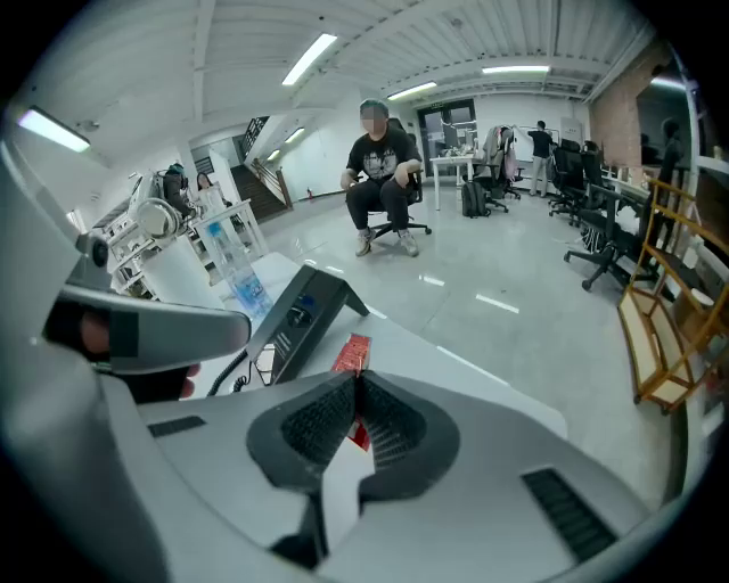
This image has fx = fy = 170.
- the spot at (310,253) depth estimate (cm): 184
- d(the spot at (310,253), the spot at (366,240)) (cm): 72
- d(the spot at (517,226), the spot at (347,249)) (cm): 192
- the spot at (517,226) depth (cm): 147
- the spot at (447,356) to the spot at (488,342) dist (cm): 60
